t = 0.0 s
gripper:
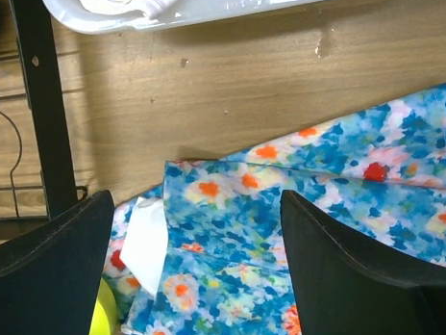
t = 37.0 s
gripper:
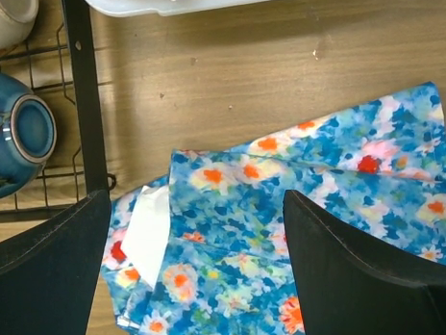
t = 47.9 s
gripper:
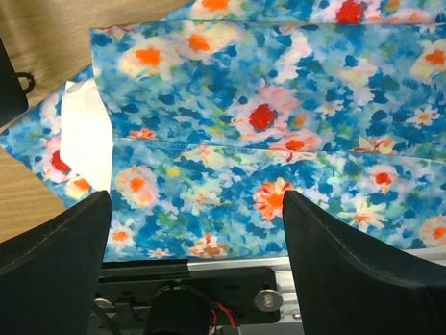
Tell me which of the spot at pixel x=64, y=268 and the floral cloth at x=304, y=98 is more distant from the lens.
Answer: The floral cloth at x=304, y=98
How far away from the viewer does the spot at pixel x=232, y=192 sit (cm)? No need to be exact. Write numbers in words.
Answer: Thirty-three centimetres
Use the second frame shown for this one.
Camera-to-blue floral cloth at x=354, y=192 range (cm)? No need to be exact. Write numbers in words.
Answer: Thirty-five centimetres
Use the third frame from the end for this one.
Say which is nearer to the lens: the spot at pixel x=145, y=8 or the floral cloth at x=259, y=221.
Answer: The spot at pixel x=145, y=8
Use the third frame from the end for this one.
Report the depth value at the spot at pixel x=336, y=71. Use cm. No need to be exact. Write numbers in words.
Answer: Thirty-two centimetres
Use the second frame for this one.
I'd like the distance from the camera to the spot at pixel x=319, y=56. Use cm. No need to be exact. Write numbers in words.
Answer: Thirty-five centimetres
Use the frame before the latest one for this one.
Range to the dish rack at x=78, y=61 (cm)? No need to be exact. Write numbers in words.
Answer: Thirty-three centimetres
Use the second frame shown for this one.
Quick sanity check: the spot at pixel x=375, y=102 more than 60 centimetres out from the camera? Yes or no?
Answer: No
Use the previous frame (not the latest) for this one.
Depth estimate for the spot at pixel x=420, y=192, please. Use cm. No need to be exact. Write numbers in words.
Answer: Thirty-four centimetres
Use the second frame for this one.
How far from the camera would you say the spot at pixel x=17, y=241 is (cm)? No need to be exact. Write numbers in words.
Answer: Nine centimetres
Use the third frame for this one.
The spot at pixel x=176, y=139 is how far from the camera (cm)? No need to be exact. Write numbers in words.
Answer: Thirty centimetres
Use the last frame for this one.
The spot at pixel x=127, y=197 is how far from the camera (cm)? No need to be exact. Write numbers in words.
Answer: Thirty-two centimetres
